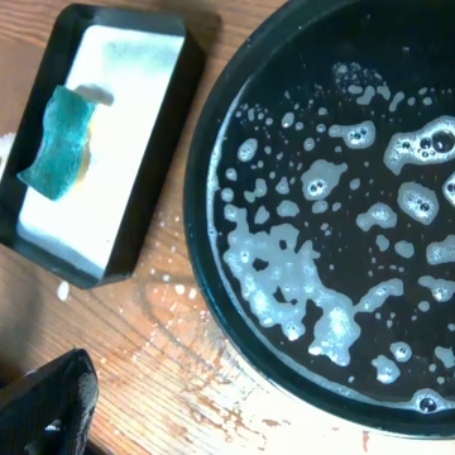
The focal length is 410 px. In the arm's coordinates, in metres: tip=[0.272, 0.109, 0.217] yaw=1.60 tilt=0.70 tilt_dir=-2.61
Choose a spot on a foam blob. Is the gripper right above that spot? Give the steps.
Foam blob: pixel (429, 145)
Spot straight below the gripper: (402, 323)
Offset right in the image ≈ 0.025 m
Offset up in the image ≈ 0.131 m
Image right, in the arm's axes = (cos(yaw), sin(yaw)) = (cos(1.60), sin(1.60)) = (-0.029, 1.000)
Image up, in the arm's axes = (-sin(yaw), cos(yaw)) = (-1.000, -0.029)
Move = offset right × image right + offset up × image up = 0.025 × (-0.029, 1.000) + 0.131 × (-1.000, -0.029) = (-0.132, 0.021) m
Goal = tip + move = (0.272, 0.109) + (-0.132, 0.021) = (0.140, 0.130) m
Distance to move = √((-0.132)² + 0.021²) = 0.134 m
Lined up (within 0.02 m)? 0.134 ≥ 0.02, so no
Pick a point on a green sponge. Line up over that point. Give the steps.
Green sponge: pixel (52, 175)
Spot straight below the gripper: (402, 323)
Offset right in the image ≈ -0.342 m
Offset up in the image ≈ 0.141 m
Image right, in the arm's axes = (cos(yaw), sin(yaw)) = (cos(1.60), sin(1.60)) = (-0.029, 1.000)
Image up, in the arm's axes = (-sin(yaw), cos(yaw)) = (-1.000, -0.029)
Move = offset right × image right + offset up × image up = -0.342 × (-0.029, 1.000) + 0.141 × (-1.000, -0.029) = (-0.131, -0.346) m
Goal = tip + move = (0.272, 0.109) + (-0.131, -0.346) = (0.141, -0.237) m
Distance to move = √((-0.131)² + (-0.346)²) = 0.370 m
Lined up before moving (within 0.02 m)? 0.370 ≥ 0.02, so no
